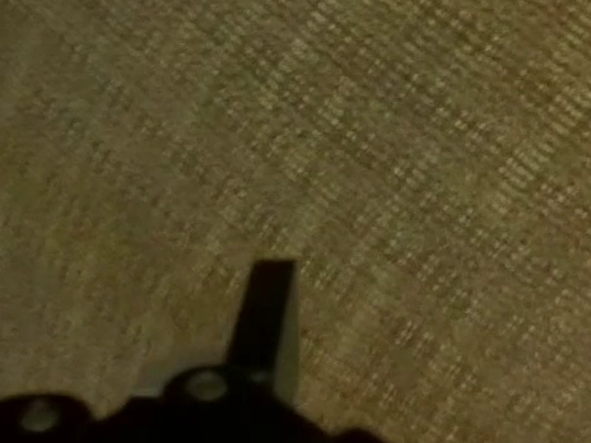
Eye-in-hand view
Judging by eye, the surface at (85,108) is 38.2 centimeters from the camera.
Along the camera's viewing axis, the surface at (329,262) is 33.6 centimeters out.
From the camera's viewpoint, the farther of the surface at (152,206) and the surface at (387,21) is the surface at (152,206).
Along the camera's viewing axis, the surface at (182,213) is 36.3 centimeters out.
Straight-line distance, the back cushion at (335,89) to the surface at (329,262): 6.2 centimeters.
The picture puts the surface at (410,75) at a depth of 31.3 centimeters.
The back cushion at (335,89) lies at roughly 32.6 centimeters from the camera.
